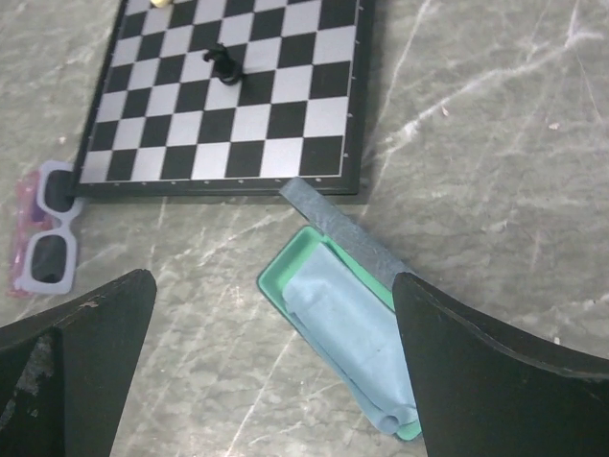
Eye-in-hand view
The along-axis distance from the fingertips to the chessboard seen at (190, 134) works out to 24.5 cm.
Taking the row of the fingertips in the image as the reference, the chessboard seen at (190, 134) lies above it.
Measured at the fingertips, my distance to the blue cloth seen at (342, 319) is 17.5 cm.
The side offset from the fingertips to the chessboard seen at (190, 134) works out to 8.8 cm left.
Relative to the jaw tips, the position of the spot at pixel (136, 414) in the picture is lower.
